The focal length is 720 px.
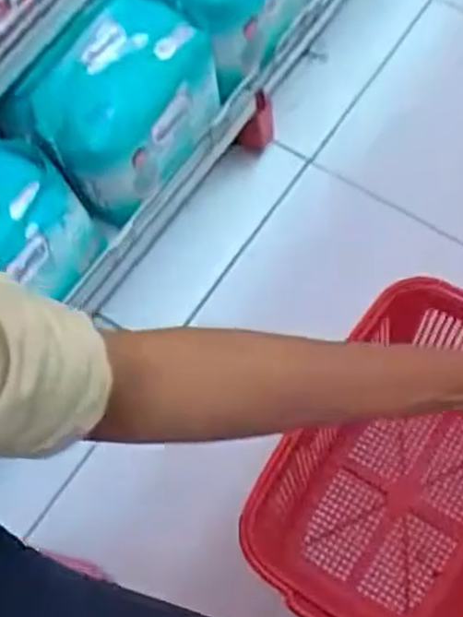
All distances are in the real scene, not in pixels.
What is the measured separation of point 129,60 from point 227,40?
14.3cm

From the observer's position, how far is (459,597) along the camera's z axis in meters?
0.89

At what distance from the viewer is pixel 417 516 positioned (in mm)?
947

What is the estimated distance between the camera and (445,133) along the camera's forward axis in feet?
4.63

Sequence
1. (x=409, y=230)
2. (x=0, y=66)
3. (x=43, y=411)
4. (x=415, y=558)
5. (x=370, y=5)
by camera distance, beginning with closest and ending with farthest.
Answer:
1. (x=43, y=411)
2. (x=0, y=66)
3. (x=415, y=558)
4. (x=409, y=230)
5. (x=370, y=5)

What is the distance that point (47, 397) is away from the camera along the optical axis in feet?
1.16

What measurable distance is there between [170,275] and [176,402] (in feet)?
2.16

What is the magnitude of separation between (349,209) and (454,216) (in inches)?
18.51

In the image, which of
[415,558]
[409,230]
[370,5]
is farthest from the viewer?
[370,5]

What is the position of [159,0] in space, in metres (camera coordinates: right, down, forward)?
(-0.080, -0.351, 0.895)

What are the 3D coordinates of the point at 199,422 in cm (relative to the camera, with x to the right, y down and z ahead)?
(-2.1, 7.7, 48.2)

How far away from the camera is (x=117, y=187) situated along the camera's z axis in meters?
0.88

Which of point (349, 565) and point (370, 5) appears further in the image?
point (370, 5)

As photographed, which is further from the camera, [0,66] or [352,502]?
[352,502]

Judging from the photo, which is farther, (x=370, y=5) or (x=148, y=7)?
(x=370, y=5)

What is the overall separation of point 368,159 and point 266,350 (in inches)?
40.33

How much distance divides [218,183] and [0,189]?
356 mm

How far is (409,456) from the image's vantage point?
96.8cm

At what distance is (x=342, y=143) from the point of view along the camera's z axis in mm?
1362

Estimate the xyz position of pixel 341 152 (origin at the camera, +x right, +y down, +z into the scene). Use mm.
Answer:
(208, -286, 1374)

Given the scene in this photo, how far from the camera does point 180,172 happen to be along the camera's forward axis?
3.292 feet

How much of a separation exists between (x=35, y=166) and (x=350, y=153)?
694mm

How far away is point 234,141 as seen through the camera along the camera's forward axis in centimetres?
108.8
